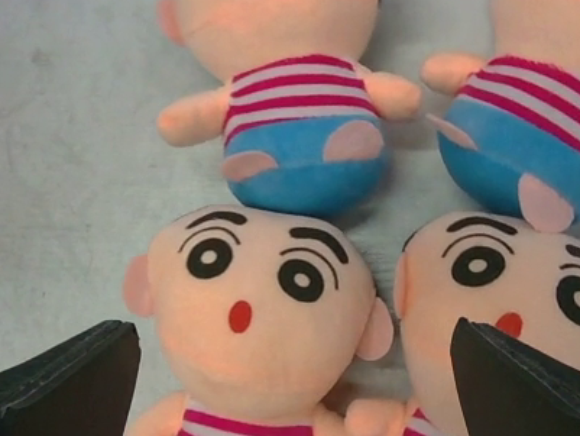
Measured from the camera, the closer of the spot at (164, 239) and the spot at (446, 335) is the spot at (446, 335).
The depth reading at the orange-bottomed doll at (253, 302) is 25.0 centimeters.
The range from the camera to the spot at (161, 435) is 27.3 centimeters.
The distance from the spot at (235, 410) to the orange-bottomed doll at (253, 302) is 5.2 centimeters.
